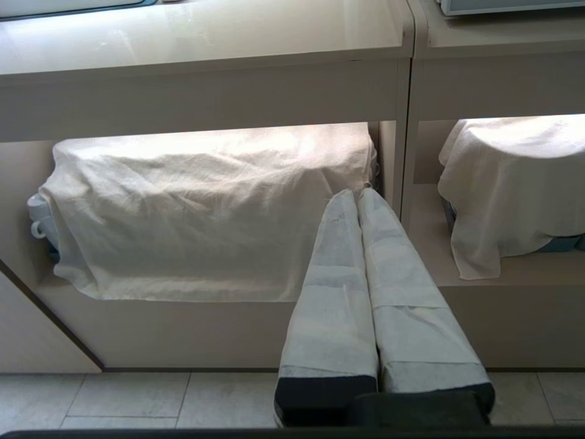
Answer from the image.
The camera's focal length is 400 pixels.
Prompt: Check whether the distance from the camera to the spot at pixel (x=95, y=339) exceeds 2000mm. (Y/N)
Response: N.

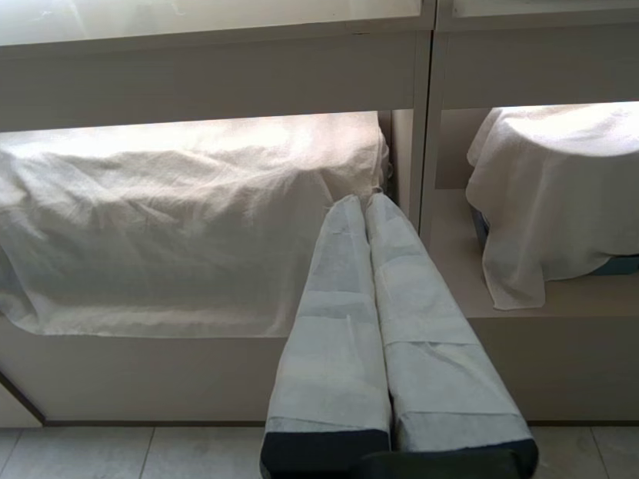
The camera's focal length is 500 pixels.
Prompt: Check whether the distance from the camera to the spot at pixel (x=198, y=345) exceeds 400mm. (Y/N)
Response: Y.

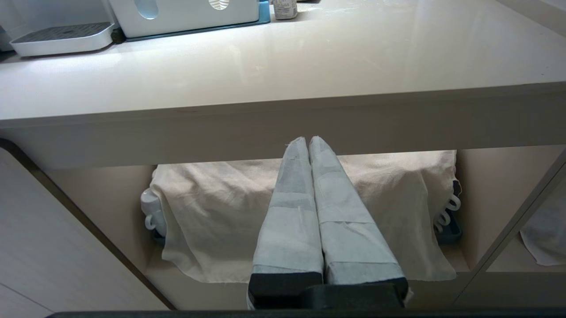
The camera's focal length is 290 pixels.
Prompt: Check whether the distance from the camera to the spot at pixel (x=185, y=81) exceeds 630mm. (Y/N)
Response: N.

